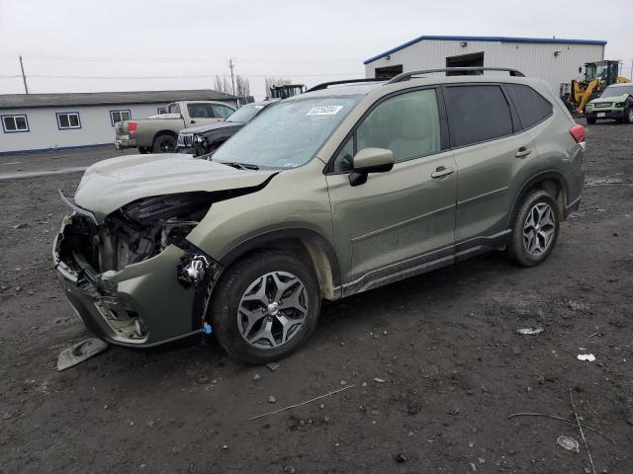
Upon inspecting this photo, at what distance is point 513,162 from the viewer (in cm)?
425

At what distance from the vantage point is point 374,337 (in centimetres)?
360

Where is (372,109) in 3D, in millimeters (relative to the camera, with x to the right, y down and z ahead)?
(419, -960, 3568)

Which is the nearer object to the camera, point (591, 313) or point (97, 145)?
point (591, 313)

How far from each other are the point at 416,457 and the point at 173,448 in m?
1.28

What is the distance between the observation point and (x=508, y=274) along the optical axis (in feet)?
15.4

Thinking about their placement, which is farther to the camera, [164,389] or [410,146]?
[410,146]

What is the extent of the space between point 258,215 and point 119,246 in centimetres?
100

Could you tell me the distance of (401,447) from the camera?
246cm

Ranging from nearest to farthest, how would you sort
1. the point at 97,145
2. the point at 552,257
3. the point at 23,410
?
the point at 23,410
the point at 552,257
the point at 97,145

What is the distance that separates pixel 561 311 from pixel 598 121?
24835 millimetres

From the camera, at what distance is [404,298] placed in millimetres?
4250

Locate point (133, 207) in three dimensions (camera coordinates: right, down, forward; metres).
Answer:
(-1.09, -0.17, 2.82)

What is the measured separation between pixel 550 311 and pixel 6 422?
394 cm

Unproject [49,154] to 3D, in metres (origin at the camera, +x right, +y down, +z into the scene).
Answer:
(-16.40, -5.08, 29.30)

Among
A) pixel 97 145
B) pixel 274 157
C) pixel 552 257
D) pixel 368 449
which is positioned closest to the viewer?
pixel 368 449

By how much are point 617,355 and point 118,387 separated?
3.34 m

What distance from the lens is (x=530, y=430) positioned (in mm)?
2533

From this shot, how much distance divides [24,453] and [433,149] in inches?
134

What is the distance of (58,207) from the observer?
30.4ft

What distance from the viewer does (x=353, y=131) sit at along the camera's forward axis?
3.47 m

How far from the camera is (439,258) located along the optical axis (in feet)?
12.9

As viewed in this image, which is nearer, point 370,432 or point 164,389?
point 370,432
